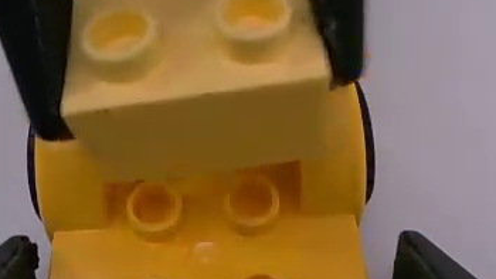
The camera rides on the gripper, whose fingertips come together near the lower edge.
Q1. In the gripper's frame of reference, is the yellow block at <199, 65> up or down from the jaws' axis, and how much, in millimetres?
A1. 43 mm up

